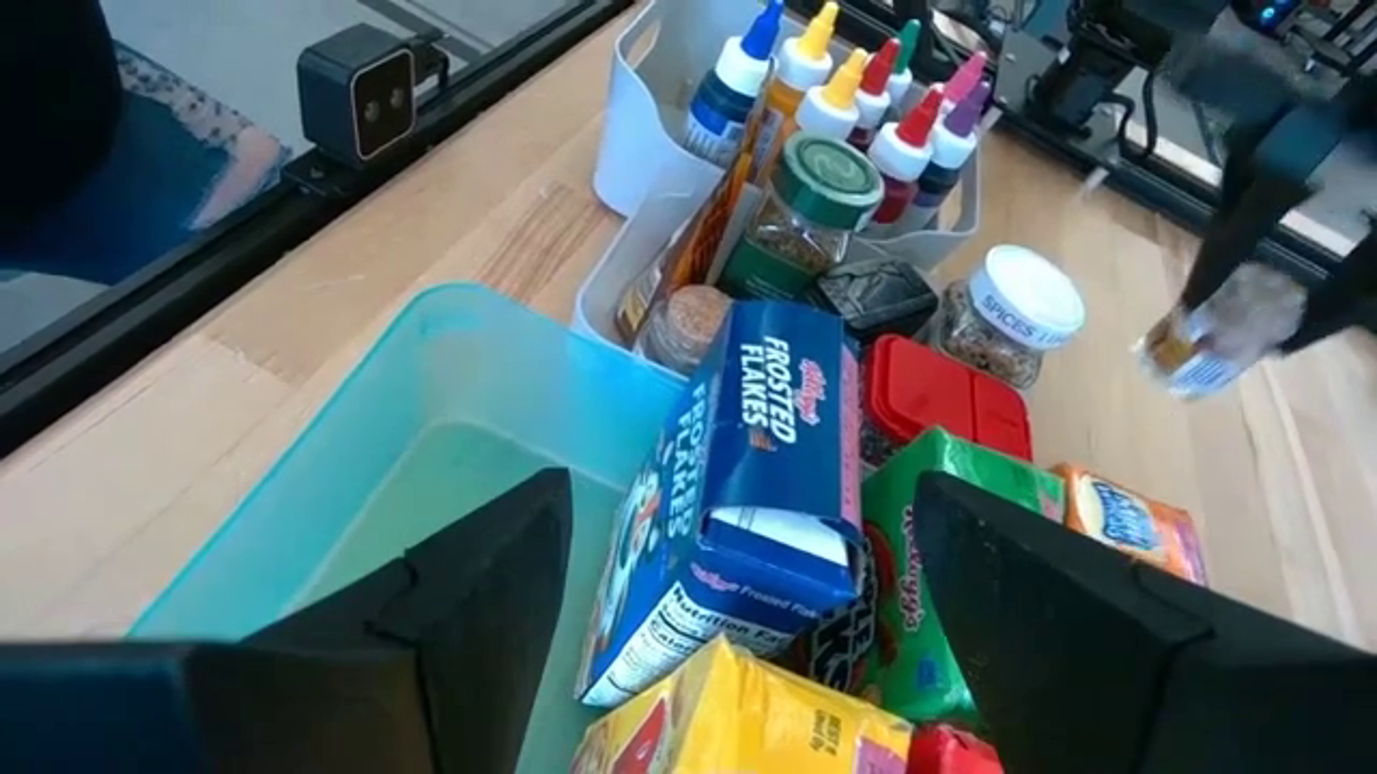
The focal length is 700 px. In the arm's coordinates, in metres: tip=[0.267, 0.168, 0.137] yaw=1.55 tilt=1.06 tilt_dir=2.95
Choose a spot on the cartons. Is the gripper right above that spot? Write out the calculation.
Cartons: at (741, 465)
Where the gripper would land: (573, 726)
Offset right in the picture: about 0.009 m
Offset up in the picture: about 0.025 m
Picture right, in the arm's axes = (cos(yaw), sin(yaw)) = (cos(1.55), sin(1.55)) = (0.021, 1.000)
Picture up, in the arm's axes = (-sin(yaw), cos(yaw)) = (-1.000, 0.021)
Move = offset right * picture right + offset up * picture up = 0.009 * (0.021, 1.000) + 0.025 * (-1.000, 0.021) = (-0.025, 0.010) m
New position = tip + move = (0.267, 0.168) + (-0.025, 0.010) = (0.242, 0.178) m
Length of the move = sqrt((-0.025)^2 + 0.010^2) = 0.027 m
Lined up (within 0.02 m)? 0.027 >= 0.02, so no
